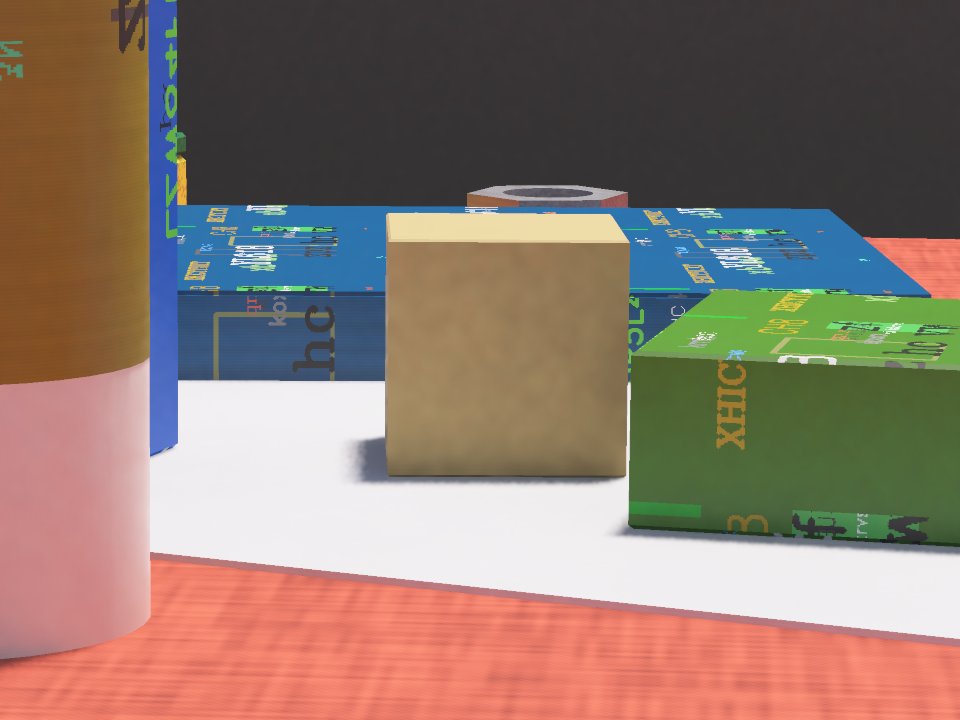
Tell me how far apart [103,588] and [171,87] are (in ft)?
0.544

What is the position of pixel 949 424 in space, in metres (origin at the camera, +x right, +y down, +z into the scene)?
(0.078, 0.011, 0.581)

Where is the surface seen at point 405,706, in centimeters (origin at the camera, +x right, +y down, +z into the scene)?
(-1.0, 4.7, 48.1)

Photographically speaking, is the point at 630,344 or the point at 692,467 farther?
the point at 630,344

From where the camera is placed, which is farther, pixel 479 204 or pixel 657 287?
pixel 479 204

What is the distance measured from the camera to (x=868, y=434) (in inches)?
23.01

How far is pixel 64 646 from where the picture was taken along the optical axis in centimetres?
51.0

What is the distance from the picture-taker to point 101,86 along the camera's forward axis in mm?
504

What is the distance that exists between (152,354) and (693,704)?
20.1cm

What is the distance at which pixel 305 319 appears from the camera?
749 millimetres

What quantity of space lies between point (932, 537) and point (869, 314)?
66 millimetres

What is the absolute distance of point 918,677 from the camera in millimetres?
500

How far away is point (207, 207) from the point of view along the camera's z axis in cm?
90.9

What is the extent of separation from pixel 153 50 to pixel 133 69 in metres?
0.138

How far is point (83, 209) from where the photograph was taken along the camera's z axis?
1.652 feet

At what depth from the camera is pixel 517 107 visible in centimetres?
125.2

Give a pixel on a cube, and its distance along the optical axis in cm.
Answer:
(506,345), 63.9 cm

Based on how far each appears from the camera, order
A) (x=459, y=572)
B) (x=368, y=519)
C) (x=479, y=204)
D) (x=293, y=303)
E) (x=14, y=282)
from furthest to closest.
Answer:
(x=479, y=204), (x=293, y=303), (x=368, y=519), (x=459, y=572), (x=14, y=282)
